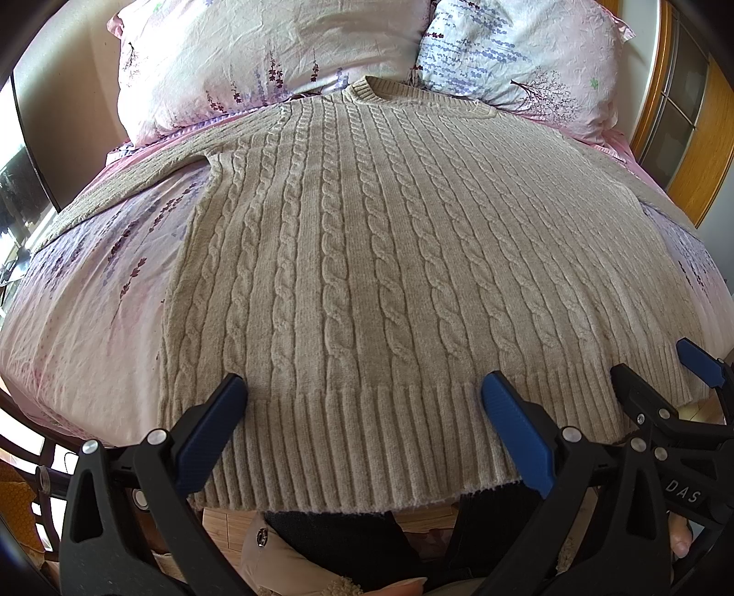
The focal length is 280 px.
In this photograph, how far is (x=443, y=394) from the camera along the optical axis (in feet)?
0.337

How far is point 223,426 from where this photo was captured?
0.266 feet

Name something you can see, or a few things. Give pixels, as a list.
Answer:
- beige cable-knit sweater (367, 257)
- pink floral sheet (87, 303)

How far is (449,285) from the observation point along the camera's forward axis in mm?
134

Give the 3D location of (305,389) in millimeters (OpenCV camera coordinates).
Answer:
(-23, 34, 102)

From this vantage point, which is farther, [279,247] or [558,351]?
[279,247]

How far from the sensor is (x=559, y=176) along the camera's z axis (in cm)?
22.1

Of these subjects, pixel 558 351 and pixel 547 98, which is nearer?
pixel 558 351

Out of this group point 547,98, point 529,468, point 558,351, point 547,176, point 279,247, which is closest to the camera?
point 529,468

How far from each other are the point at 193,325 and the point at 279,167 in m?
0.140

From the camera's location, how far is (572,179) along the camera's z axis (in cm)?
22.2

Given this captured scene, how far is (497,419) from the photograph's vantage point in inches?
3.49

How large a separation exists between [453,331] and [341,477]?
76 millimetres

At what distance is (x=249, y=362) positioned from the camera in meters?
0.111

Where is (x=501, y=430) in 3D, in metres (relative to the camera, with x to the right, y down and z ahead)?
(0.049, 0.047, 0.085)

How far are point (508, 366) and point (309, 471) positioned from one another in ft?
0.300

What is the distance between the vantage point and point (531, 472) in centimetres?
6.1

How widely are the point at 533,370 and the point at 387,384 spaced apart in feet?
0.220
